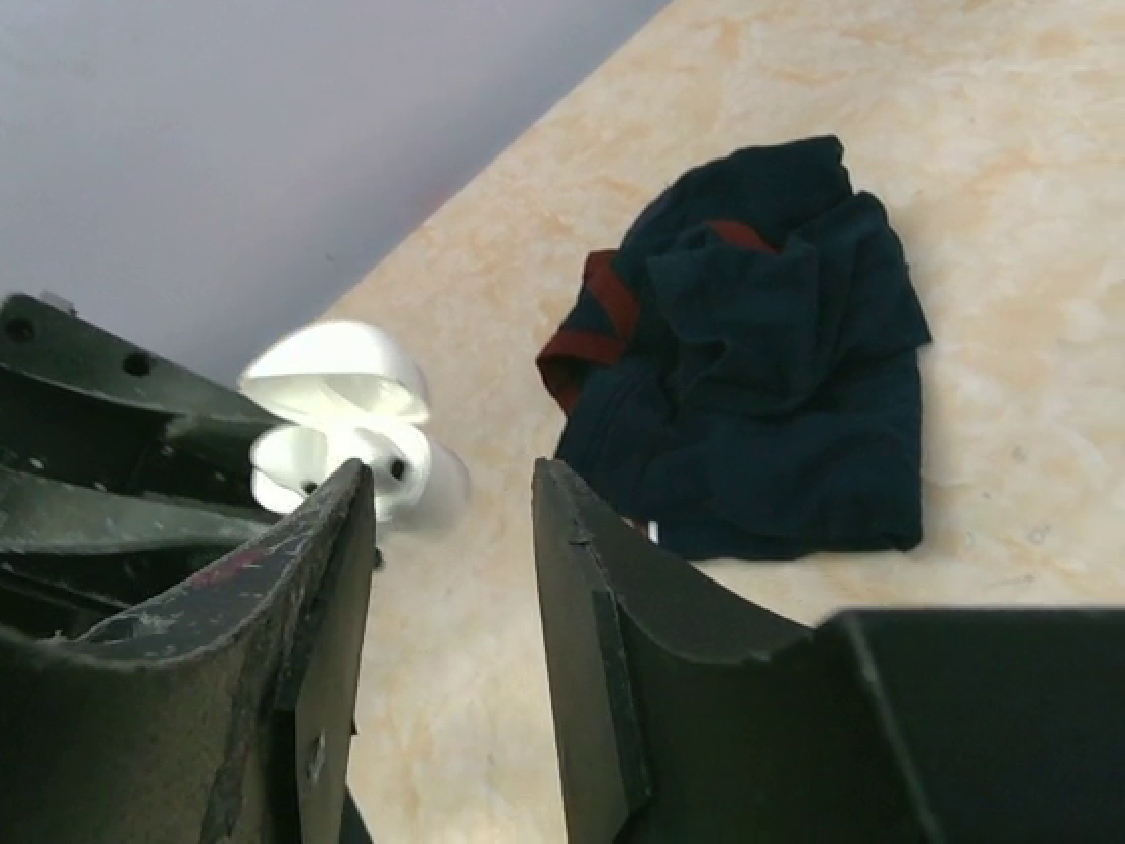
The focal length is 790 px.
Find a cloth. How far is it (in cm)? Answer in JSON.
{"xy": [728, 368], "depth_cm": 36.5}
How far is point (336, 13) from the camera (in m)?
0.64
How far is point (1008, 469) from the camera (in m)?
0.34
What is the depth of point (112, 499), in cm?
18.8
